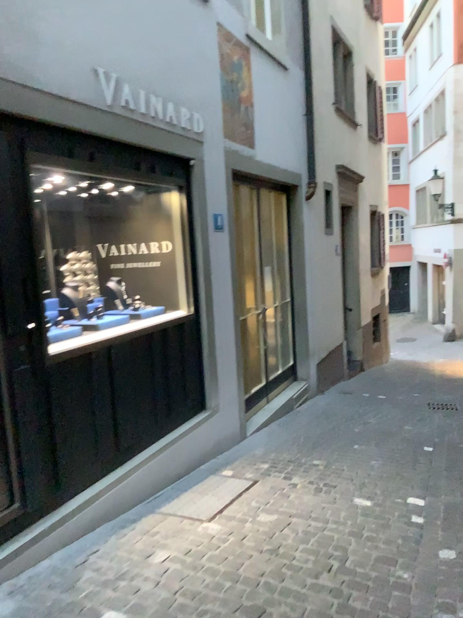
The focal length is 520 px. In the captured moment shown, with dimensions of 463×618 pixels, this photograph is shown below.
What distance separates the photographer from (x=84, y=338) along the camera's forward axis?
3127 mm

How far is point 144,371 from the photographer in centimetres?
366

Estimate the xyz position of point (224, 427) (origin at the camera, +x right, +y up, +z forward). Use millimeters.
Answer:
(-56, -1130, 4668)

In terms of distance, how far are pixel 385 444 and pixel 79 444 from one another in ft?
9.89

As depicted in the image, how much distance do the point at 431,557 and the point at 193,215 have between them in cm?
292

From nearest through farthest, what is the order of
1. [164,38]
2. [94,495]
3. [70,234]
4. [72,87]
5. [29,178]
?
[29,178], [72,87], [94,495], [164,38], [70,234]

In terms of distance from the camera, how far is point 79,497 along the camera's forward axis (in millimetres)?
3004

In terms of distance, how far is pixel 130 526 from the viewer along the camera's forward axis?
3.04 meters

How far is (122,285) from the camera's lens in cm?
446

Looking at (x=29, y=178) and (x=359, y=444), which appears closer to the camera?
(x=29, y=178)

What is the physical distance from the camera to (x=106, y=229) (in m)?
4.53

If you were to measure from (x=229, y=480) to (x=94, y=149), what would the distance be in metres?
2.53

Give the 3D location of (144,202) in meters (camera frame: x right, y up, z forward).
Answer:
(-0.71, 0.82, 4.28)

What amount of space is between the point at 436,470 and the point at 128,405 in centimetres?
255

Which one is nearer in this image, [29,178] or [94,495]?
[29,178]

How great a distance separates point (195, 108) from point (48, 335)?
223 cm

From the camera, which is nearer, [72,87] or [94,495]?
[72,87]

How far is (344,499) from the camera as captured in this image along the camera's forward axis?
349cm

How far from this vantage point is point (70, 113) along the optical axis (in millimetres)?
2848

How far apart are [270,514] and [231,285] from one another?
215 cm

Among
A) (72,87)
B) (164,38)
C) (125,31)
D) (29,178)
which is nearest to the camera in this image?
(29,178)

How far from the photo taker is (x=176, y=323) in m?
4.03

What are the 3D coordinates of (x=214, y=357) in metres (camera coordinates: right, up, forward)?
(-0.14, -0.48, 4.50)
